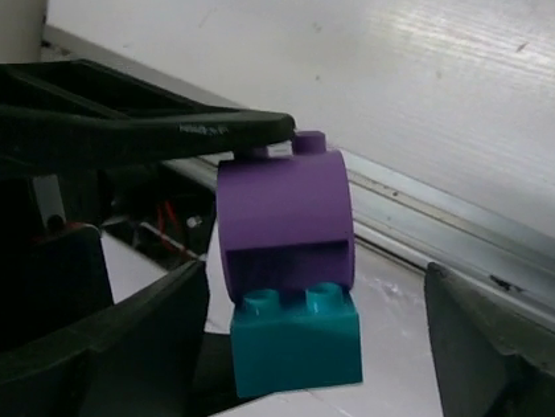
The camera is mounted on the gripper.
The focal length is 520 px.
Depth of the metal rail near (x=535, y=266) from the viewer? I'd say 336 millimetres.
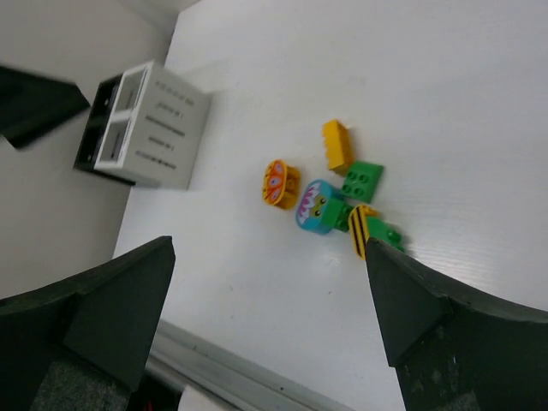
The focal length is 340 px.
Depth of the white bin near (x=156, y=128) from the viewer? I'd say 563 millimetres.
